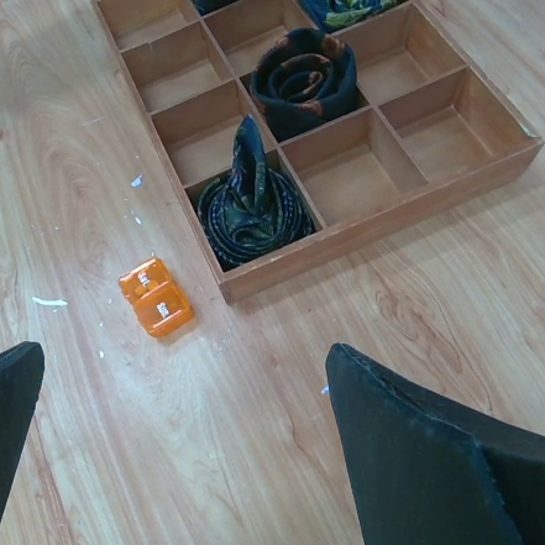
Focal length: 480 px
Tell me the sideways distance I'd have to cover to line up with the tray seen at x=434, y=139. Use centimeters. right by 20.4
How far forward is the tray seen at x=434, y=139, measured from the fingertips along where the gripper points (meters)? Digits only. 0.285
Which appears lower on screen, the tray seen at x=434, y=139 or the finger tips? the finger tips
